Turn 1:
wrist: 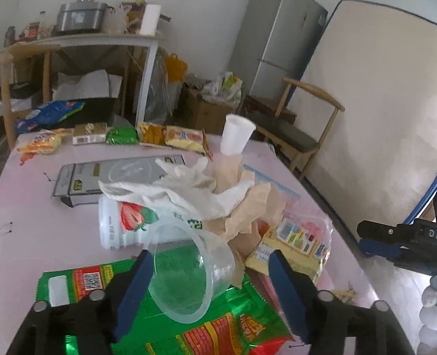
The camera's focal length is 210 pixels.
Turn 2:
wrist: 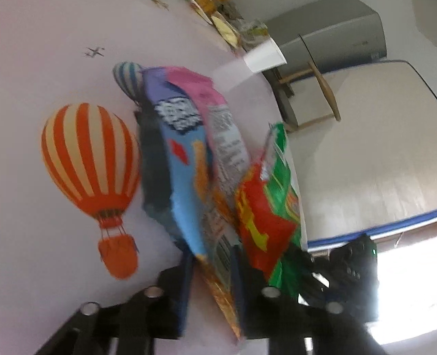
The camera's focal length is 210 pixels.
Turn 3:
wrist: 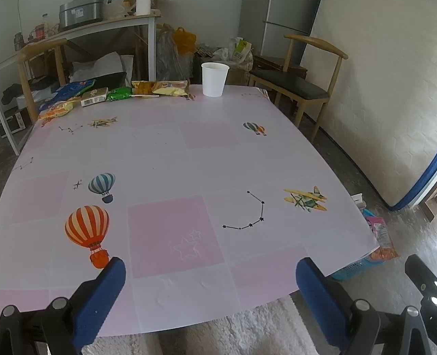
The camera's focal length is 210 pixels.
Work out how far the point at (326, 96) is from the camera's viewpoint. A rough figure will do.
About 102 cm
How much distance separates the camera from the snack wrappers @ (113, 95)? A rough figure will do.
About 47 cm
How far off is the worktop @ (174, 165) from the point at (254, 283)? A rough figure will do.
About 20 cm
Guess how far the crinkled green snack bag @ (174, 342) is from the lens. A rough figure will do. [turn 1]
About 13 cm
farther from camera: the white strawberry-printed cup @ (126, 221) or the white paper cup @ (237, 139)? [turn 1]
The white paper cup
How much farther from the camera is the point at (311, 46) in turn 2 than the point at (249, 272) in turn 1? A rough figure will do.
123 cm
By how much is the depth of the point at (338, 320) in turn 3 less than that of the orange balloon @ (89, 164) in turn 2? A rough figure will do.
3 cm
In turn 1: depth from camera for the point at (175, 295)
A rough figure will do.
About 16 cm
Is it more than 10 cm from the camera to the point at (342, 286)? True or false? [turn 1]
True
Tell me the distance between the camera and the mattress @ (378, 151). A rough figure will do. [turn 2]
About 117 cm
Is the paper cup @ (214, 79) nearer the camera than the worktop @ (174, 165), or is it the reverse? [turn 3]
The worktop
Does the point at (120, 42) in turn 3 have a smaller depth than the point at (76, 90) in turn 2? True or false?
False
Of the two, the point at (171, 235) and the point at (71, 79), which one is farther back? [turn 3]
The point at (71, 79)
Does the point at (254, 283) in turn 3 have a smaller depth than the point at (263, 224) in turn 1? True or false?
True
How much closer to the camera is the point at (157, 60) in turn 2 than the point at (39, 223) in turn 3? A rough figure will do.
4 cm
